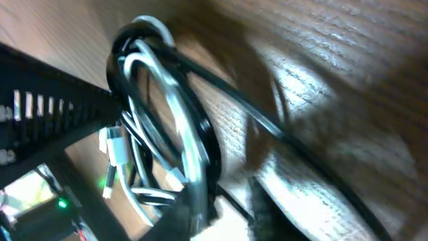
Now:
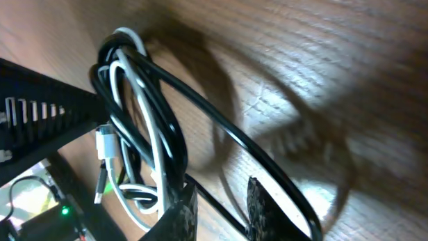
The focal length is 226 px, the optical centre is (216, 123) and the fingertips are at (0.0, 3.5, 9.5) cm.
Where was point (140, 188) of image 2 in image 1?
[155, 192]
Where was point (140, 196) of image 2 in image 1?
[155, 201]
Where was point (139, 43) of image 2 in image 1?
[165, 33]
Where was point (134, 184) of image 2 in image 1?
[149, 189]
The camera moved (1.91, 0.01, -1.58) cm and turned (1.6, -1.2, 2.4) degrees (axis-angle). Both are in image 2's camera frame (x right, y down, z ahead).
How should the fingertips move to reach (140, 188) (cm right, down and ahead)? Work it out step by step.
In image 1: (155, 192)
Lens distortion: small
With the camera's turn undone = (155, 192) rotated by (-1.6, 1.2, -2.4) degrees = (163, 201)
Disparity in x = 163 - 140 = 23 px
Pixels from centre = 163 - 216 = -53 px
Depth = (focal length * move right - pixels from centre * move ahead) / disparity = (226 * 1.91 - (-53) * (-1.58)) / 23 = (431.66 - 83.74) / 23 = 347.92 / 23 = 15.1 cm
Right of the camera = (x - centre x) * depth / focal length = (140 - 216) * 15.1 / 226 = -5.1 cm
Down from the camera = (y - centre y) * depth / focal length = (188 - 123) * 15.1 / 226 = 4.3 cm
Offset = (right, down, depth) - fingertips = (-5.1, 4.3, 15.1) - (0.0, 3.5, 9.5) = (-5.1, 0.8, 5.6) cm
Would the fingertips close on that exact spot? no
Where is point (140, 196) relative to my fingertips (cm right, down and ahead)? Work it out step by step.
In image 1: (155, 201)
Lens distortion: small
With the camera's turn undone = (155, 201) rotated by (-1.6, 1.2, -2.4) degrees = (163, 210)
Disparity in x = 163 - 140 = 23 px
Pixels from centre = 163 - 216 = -53 px
Depth = (focal length * move right - pixels from centre * move ahead) / disparity = (226 * 1.91 - (-53) * (-1.58)) / 23 = (431.66 - 83.74) / 23 = 347.92 / 23 = 15.1 cm
Right of the camera = (x - centre x) * depth / focal length = (140 - 216) * 15.1 / 226 = -5.1 cm
Down from the camera = (y - centre y) * depth / focal length = (196 - 123) * 15.1 / 226 = 4.9 cm
Offset = (right, down, depth) - fingertips = (-5.1, 4.9, 15.1) - (0.0, 3.5, 9.5) = (-5.1, 1.4, 5.6) cm
Would the fingertips close on that exact spot? no
